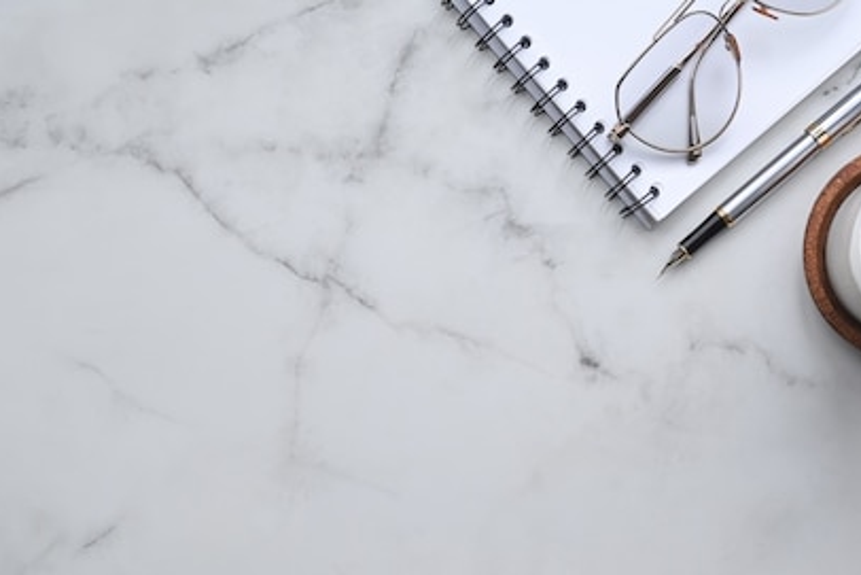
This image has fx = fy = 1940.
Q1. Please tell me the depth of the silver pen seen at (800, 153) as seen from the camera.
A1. ~82.5 cm

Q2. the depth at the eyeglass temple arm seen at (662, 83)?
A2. ~83.1 cm

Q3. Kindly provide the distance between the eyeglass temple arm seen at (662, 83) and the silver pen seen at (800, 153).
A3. ~6.6 cm

